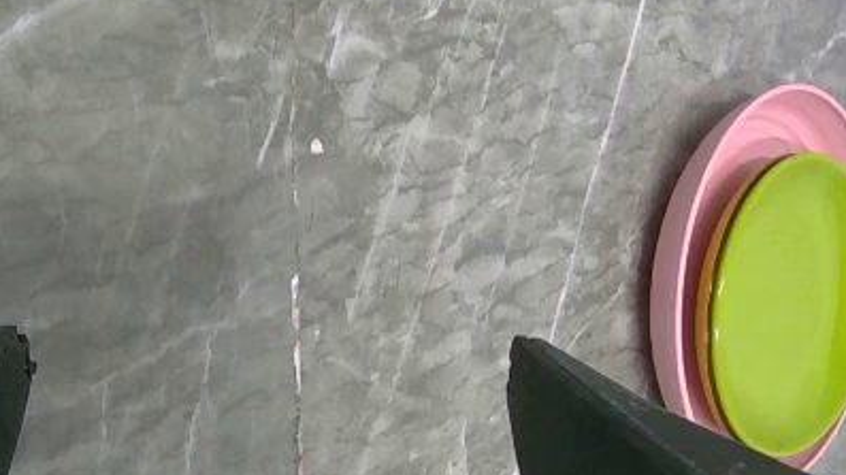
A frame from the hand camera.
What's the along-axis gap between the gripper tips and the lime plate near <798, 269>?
That'd be 19 centimeters.
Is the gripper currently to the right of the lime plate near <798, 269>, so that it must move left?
No
